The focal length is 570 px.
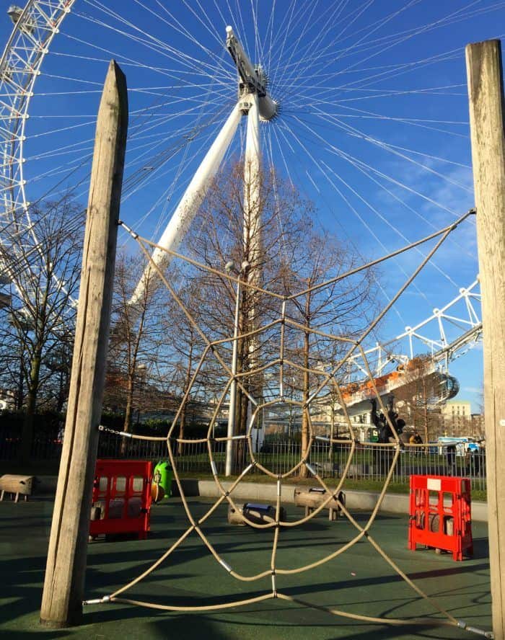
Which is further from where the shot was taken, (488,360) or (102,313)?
(102,313)

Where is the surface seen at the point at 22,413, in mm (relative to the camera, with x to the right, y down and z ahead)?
(-10632, 4323, 26438)

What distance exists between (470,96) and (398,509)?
37.6 ft

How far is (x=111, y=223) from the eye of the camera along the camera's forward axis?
5.35 m

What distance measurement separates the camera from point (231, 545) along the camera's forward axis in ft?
28.8

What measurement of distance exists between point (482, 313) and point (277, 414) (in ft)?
91.0

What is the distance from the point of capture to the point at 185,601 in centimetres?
563

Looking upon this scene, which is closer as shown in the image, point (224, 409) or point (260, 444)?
point (260, 444)

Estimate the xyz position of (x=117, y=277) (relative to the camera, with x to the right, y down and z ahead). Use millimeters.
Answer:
(-6174, -1937, 26219)

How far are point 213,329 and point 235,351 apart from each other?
14.7 feet

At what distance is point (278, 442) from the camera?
19594mm

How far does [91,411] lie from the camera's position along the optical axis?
4977 millimetres

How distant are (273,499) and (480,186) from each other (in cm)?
1204

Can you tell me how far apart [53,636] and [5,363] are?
21602 millimetres

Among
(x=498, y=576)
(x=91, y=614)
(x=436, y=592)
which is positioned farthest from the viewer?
(x=436, y=592)

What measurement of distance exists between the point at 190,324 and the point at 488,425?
63.9ft

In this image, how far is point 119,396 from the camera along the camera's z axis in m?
25.5

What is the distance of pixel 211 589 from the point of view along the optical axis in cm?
611

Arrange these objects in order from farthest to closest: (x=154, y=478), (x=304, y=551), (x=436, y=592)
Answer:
1. (x=154, y=478)
2. (x=304, y=551)
3. (x=436, y=592)

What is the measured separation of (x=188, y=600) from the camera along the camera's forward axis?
566cm

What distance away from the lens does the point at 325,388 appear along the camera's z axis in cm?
2206

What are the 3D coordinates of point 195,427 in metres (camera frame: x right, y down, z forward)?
(-3.41, 6.41, 33.97)

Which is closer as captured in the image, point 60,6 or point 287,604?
point 287,604
